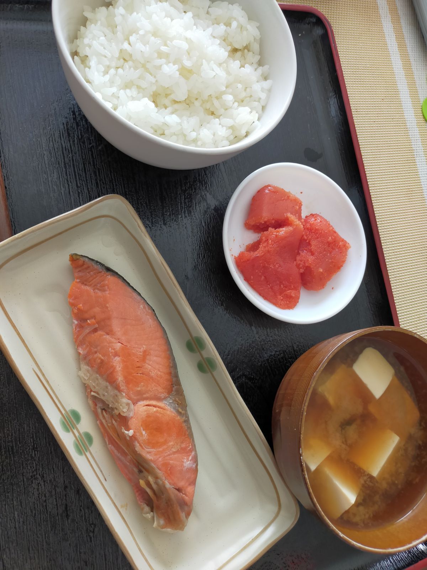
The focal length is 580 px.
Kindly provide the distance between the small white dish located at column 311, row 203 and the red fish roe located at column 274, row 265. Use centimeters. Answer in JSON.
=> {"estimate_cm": 5.3}
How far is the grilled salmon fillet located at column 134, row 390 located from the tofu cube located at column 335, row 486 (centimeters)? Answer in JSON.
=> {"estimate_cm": 11.7}
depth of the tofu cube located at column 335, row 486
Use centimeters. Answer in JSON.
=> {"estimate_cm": 30.7}
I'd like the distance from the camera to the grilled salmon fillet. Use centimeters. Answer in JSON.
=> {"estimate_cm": 30.5}
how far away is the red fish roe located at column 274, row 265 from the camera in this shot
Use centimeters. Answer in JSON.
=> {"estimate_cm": 32.0}
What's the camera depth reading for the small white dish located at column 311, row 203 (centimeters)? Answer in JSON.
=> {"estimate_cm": 34.8}
